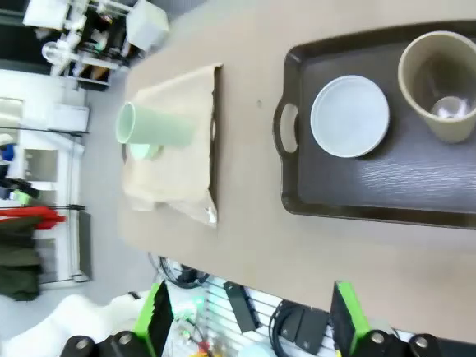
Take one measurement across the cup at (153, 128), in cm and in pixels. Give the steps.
Real span: about 7.4 cm
Endpoints: (152, 146), (155, 110)
Span in pixels = sqrt((155 - 152)^2 + (146 - 110)^2) = 36 px
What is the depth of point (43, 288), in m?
3.257
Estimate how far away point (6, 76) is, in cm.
274.2
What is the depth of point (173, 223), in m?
0.726
